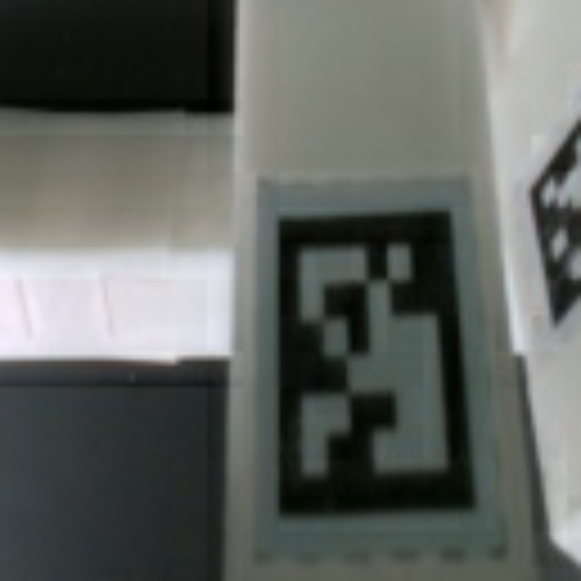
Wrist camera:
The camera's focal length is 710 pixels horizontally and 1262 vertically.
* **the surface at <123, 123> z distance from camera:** 18.0 cm
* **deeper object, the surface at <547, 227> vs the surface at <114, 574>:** the surface at <114, 574>
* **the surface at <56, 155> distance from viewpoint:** 17.5 cm
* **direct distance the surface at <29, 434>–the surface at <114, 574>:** 4.7 cm
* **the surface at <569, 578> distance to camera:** 24.9 cm
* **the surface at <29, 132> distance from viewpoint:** 17.9 cm
